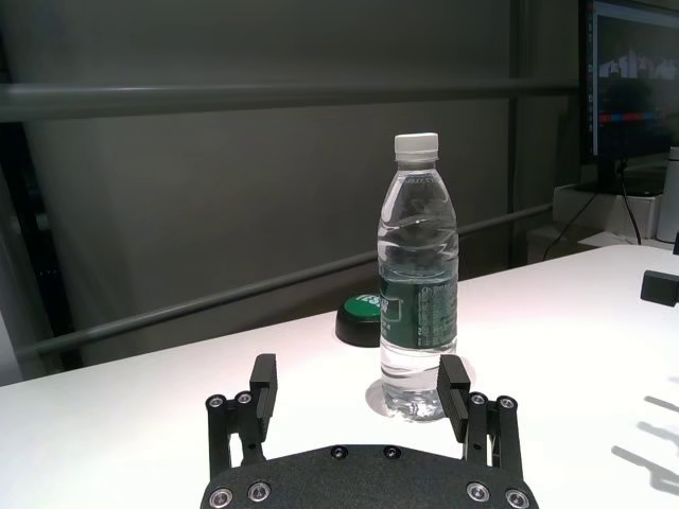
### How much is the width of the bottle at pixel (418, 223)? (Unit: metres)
approximately 0.057 metres

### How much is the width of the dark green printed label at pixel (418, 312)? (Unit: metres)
approximately 0.056 metres

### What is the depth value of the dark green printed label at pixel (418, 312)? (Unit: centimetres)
approximately 30.7 centimetres

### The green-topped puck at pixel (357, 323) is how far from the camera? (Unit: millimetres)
approximately 459 millimetres

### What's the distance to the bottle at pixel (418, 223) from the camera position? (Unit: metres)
approximately 0.294 metres

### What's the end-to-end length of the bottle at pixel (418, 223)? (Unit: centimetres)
approximately 22.1 centimetres

